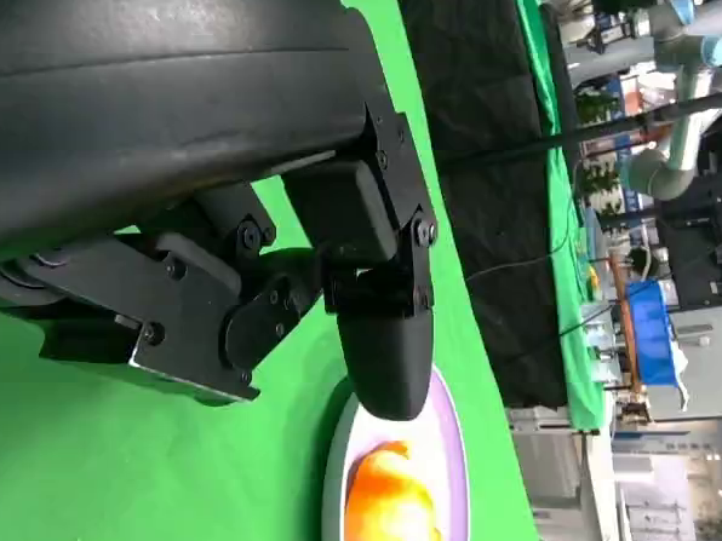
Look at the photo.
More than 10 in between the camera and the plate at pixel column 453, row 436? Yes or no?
Yes
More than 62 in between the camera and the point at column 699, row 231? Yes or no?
Yes
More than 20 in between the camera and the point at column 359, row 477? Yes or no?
No
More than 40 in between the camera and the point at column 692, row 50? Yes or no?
Yes
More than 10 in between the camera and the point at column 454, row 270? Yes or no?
Yes
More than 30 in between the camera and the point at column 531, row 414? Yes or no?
Yes
